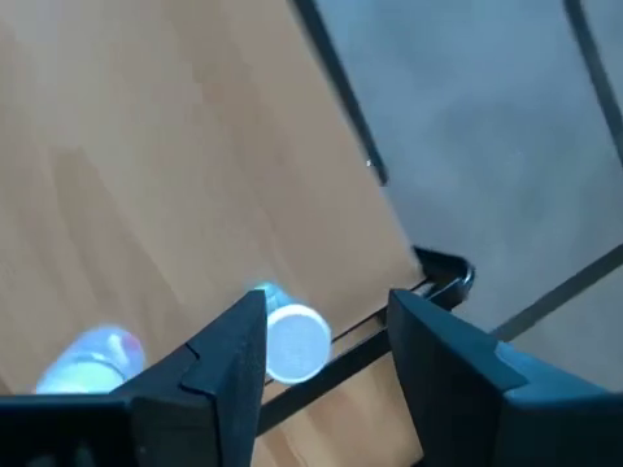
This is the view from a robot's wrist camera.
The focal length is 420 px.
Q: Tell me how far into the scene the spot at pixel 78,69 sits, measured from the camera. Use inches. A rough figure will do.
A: 7 inches, roughly.
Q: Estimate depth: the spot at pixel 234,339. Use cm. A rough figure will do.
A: Estimated at 7 centimetres.
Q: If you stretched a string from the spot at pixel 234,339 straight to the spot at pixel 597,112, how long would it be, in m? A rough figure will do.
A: Roughly 1.82 metres in a straight line.
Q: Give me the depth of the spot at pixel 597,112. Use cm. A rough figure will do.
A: It's about 152 centimetres away.
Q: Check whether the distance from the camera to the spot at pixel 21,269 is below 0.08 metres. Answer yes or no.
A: No
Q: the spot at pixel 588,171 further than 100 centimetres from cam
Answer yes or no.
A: Yes
